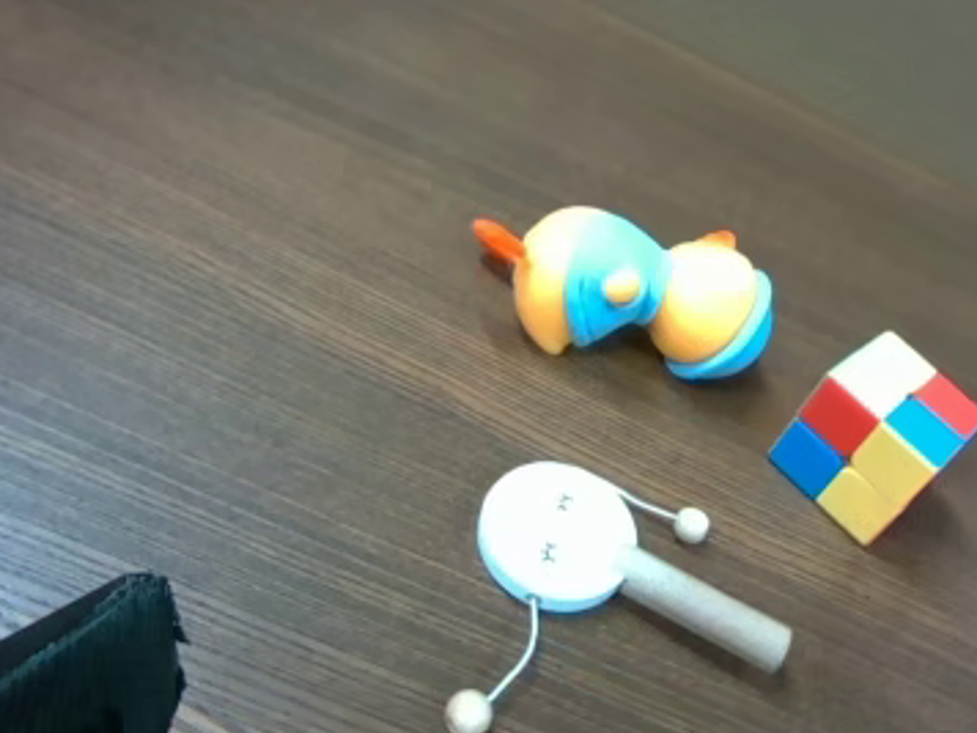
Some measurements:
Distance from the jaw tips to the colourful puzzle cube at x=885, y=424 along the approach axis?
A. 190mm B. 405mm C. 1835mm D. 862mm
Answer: A
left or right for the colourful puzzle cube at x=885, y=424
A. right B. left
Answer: A
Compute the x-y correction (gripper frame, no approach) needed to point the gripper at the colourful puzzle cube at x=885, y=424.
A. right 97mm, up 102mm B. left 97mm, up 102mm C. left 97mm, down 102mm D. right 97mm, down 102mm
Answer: D
